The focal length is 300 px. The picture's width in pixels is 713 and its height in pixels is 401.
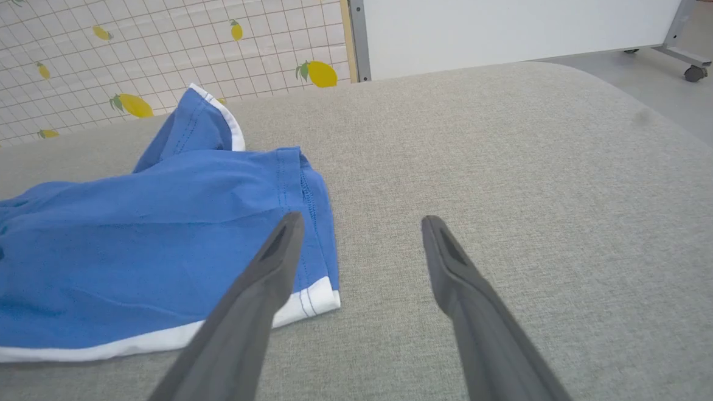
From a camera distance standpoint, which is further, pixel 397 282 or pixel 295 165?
pixel 295 165

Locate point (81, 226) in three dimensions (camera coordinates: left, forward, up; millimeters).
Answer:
(174, 184, -16)

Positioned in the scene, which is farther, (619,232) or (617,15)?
(617,15)

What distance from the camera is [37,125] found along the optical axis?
90.4 centimetres

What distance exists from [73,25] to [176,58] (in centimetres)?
25.8

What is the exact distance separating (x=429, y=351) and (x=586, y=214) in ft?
0.476

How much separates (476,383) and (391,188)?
180mm

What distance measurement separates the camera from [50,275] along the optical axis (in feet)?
0.581

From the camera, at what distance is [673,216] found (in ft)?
0.645

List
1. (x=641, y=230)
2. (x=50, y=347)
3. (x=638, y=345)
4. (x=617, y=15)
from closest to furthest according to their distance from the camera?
(x=638, y=345) < (x=50, y=347) < (x=641, y=230) < (x=617, y=15)

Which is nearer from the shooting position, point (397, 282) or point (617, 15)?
point (397, 282)

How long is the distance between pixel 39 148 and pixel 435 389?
1.828ft

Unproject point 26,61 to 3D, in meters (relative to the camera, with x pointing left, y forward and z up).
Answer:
(0.922, 0.775, 0.388)

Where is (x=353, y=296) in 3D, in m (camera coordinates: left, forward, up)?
(0.001, 0.180, -0.057)

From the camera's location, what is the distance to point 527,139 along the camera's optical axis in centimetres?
27.1

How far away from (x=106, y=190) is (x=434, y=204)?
231 mm

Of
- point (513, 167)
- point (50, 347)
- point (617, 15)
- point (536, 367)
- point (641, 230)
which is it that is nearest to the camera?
point (536, 367)

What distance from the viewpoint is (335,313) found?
17.4 cm

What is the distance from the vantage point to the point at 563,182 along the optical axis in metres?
0.227

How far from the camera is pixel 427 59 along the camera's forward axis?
1041 mm

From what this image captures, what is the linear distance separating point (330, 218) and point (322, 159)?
0.268ft

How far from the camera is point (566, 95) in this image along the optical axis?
13.09 inches

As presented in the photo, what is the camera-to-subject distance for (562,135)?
272mm
